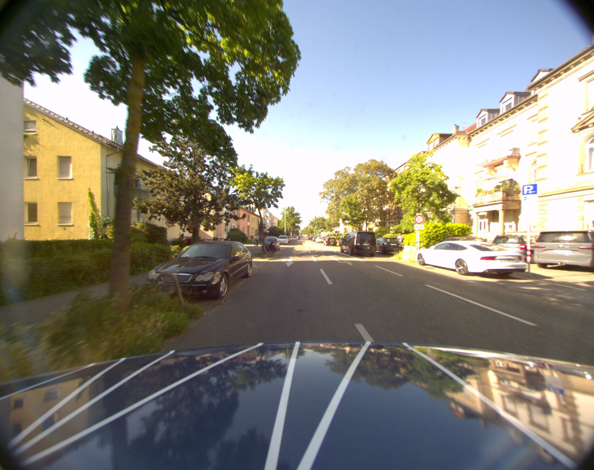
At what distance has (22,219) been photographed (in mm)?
10222

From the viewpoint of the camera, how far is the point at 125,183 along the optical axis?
125 inches

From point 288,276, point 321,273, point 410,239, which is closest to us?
point 288,276

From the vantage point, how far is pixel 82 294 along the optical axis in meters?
5.79

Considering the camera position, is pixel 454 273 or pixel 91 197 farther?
pixel 91 197

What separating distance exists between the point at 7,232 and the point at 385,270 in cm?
1805

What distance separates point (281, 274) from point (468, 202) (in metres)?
25.6

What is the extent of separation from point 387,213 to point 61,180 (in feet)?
133

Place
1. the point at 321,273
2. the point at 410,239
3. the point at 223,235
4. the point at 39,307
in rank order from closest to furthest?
the point at 39,307
the point at 321,273
the point at 410,239
the point at 223,235

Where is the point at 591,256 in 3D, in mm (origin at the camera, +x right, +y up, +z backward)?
(12200, -800, -8668)

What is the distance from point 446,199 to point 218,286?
13718mm

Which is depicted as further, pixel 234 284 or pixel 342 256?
pixel 342 256

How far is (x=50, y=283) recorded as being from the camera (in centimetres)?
538

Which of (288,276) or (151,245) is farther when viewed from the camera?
(151,245)

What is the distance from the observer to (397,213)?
40994mm

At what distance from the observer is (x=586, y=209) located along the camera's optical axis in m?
13.1

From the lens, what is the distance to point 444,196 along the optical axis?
41.3 feet

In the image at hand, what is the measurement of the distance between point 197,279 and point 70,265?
4.11 metres

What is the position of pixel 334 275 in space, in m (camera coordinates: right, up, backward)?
(1.55, -1.63, -8.81)

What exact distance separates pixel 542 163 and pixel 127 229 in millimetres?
29884

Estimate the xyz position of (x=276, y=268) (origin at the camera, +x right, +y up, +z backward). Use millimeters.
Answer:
(-1147, -1634, -11110)

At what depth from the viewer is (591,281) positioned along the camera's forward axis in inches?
328

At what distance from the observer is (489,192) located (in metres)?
19.3
